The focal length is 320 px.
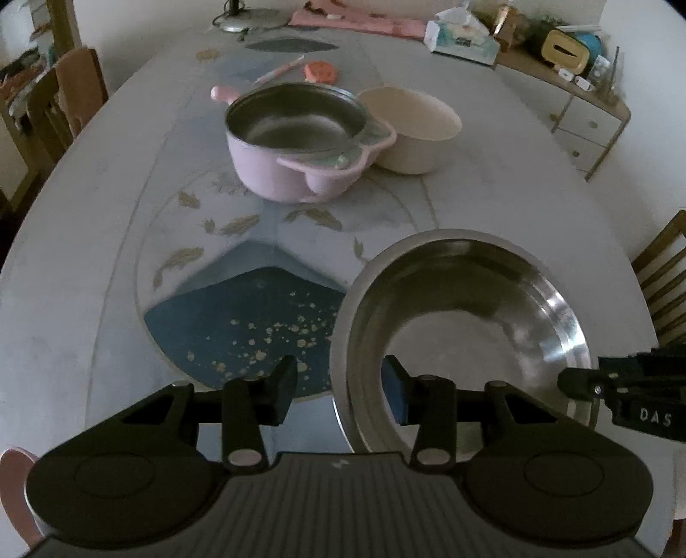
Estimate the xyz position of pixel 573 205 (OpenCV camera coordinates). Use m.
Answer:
(0.314, -0.109, 0.336)

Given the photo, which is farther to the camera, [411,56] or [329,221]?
[411,56]

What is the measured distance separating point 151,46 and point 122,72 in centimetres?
15.6

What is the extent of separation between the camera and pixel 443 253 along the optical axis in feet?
0.690

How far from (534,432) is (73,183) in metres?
0.457

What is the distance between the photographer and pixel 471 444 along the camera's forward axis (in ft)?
0.568

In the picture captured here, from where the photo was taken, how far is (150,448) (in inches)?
2.18

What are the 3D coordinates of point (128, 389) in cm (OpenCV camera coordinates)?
(-14.9, 7.3, 18.3)

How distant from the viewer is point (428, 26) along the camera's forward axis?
0.546 metres

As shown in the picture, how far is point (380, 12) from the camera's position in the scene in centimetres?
70.3

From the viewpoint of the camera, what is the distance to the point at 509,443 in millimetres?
59

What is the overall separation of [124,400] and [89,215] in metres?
0.204

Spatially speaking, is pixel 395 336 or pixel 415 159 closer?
pixel 395 336

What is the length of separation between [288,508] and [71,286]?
0.289m

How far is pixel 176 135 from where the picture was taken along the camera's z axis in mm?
323

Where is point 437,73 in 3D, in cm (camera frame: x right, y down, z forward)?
(18.5, -40.1, 48.7)

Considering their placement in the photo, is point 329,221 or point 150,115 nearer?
point 329,221

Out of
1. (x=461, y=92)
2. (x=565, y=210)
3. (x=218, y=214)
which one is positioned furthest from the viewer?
(x=461, y=92)

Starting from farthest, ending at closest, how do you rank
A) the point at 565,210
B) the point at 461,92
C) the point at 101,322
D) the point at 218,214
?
the point at 461,92, the point at 565,210, the point at 218,214, the point at 101,322

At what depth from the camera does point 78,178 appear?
279mm

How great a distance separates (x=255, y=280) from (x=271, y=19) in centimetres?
73.6

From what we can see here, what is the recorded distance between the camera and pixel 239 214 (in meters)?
0.267

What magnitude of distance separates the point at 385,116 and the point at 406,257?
0.677 feet
